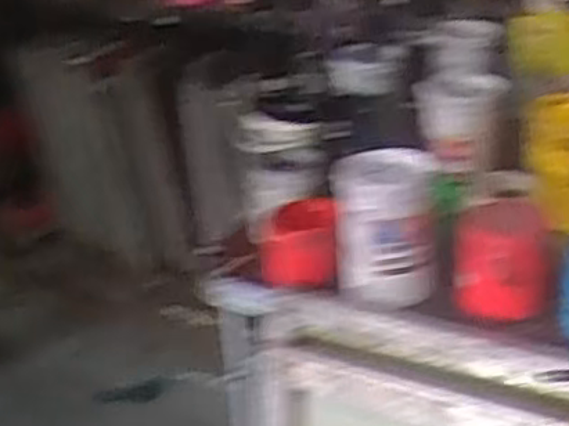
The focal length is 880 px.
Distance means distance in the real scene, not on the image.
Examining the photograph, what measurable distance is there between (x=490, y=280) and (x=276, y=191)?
29.3 centimetres

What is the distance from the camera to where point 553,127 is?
1.067 meters

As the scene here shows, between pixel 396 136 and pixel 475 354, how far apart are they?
522 mm

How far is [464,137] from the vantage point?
1144 mm

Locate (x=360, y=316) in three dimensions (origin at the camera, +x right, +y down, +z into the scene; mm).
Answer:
(81, 110, 938)

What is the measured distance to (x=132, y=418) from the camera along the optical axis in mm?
1969

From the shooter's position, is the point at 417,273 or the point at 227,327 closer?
the point at 417,273

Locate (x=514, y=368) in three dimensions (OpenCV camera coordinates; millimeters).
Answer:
(224, 152, 847)

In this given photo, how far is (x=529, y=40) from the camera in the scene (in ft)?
4.268

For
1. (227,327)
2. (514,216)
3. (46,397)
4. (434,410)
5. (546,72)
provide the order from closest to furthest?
(434,410) < (514,216) < (227,327) < (546,72) < (46,397)

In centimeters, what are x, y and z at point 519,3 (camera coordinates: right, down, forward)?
(43.5, -38.7, 161.7)

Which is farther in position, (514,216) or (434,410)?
(514,216)

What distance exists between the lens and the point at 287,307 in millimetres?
971

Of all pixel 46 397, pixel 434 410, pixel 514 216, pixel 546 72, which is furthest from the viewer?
pixel 46 397

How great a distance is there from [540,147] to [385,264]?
26.0cm

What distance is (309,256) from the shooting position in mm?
1009

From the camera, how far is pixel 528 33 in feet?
4.295

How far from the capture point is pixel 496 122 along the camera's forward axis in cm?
115.8

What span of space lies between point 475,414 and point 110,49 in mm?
1345

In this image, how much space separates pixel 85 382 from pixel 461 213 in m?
1.412

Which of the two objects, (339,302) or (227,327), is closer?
(339,302)

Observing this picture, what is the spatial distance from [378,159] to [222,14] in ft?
3.793

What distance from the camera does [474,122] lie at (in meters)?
1.144
